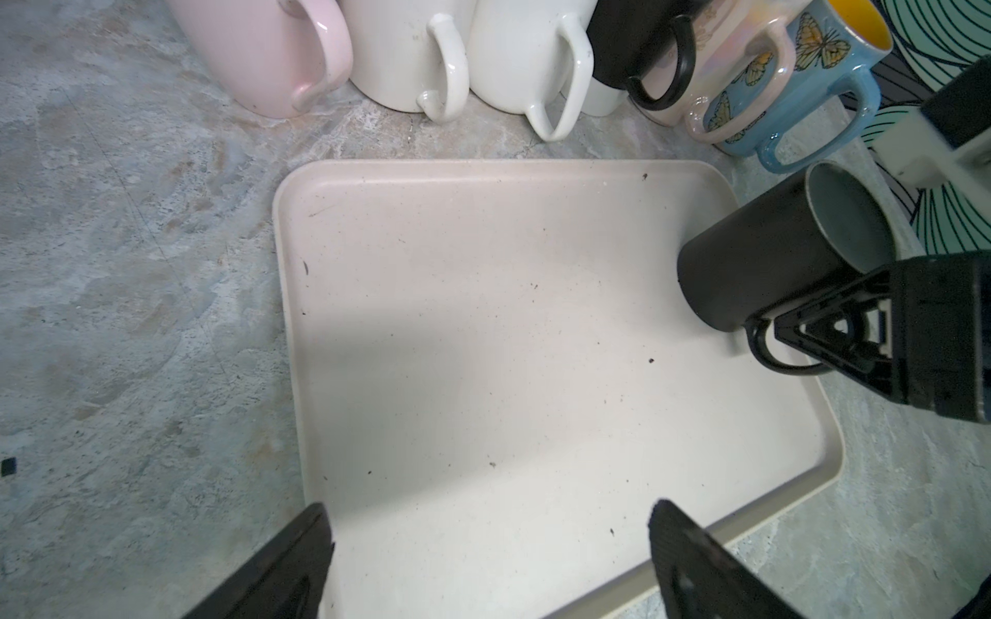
Does moving the black mug to the image centre require increasing its x-coordinate? Answer in JSON. -> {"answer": "no"}
Looking at a transparency of this image from its reverse side, is the black mug to the right or left? Answer in JSON. -> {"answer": "left"}
